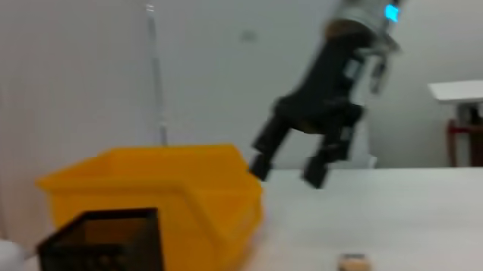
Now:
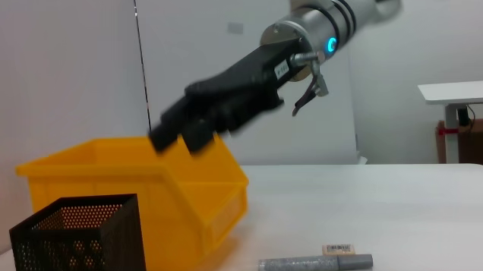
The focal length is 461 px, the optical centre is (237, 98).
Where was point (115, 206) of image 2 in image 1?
[138, 221]
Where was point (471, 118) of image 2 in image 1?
[482, 116]
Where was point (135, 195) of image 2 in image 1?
[156, 209]
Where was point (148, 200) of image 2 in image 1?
[166, 212]
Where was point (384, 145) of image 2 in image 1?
[394, 144]
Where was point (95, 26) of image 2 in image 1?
[109, 36]
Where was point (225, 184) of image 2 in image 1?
[239, 192]
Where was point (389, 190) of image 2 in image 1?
[401, 195]
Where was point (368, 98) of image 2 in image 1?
[378, 97]
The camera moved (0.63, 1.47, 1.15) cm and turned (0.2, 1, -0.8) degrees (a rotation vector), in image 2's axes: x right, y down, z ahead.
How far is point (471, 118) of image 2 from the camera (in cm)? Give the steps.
In image 1: (482, 116)
Lens distortion: small
Without the rotation = (482, 116) rotated by (-0.2, -1, 0.8) degrees = (472, 121)
Disparity in y = 121 - 118 = 3 px, too small to triangulate
Depth ≈ 198.0 cm
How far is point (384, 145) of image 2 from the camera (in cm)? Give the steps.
In image 1: (394, 144)
Lens distortion: small
Without the rotation = (394, 144) rotated by (-0.2, -1, 0.8) degrees = (384, 147)
Disparity in y = 147 - 145 = 2 px, too small to triangulate
Depth ≈ 240.9 cm
